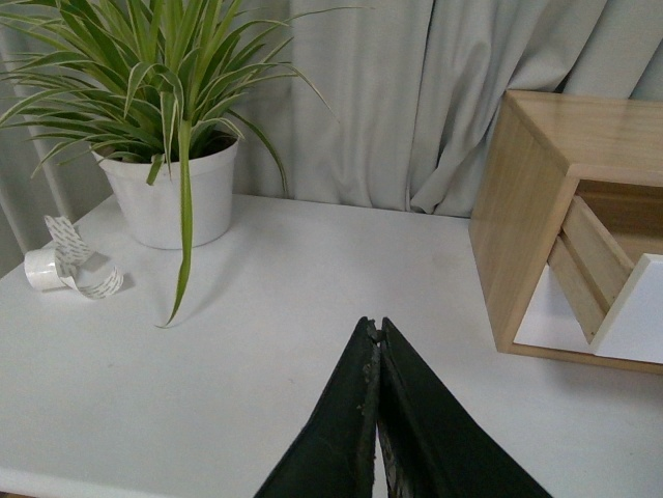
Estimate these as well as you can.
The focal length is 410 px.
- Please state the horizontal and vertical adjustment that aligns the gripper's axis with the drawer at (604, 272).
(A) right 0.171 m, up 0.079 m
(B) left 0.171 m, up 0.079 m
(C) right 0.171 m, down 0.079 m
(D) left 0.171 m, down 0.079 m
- (C) right 0.171 m, down 0.079 m
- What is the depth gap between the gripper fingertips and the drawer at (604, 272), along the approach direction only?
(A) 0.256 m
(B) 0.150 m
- (B) 0.150 m
